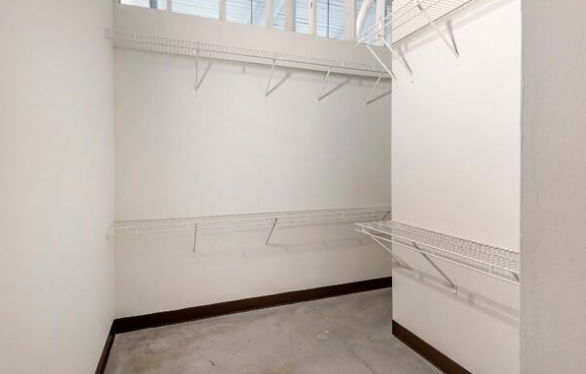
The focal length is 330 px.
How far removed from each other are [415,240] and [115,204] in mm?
1923

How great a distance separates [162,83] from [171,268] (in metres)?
1.32

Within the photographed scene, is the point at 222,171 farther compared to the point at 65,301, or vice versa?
the point at 222,171

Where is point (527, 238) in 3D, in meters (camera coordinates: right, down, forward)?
(0.33, 0.07, 0.45)

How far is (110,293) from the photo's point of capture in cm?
214

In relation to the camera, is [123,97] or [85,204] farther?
[123,97]

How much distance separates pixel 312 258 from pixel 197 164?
48.4 inches

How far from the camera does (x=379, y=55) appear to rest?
292 cm

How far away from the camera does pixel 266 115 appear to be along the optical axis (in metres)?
2.62

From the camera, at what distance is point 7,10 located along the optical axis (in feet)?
2.77

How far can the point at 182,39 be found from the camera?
2340 mm

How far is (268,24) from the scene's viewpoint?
106 inches

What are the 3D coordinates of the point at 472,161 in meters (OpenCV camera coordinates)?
(0.90, -0.13, 1.62)

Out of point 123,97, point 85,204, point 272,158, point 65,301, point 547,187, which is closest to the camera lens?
point 547,187

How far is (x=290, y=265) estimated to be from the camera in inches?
108

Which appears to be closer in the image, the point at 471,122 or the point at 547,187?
the point at 547,187

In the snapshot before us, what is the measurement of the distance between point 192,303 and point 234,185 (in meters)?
0.92

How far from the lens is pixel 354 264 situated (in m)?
2.97

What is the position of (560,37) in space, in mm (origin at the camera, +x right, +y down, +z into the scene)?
(332, -185, 395)

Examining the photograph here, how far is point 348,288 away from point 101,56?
8.25 ft

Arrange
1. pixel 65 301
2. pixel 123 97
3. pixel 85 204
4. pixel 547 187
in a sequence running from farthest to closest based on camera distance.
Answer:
pixel 123 97 > pixel 85 204 > pixel 65 301 > pixel 547 187

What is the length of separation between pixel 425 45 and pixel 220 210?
1772 mm

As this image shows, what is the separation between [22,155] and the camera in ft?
3.03
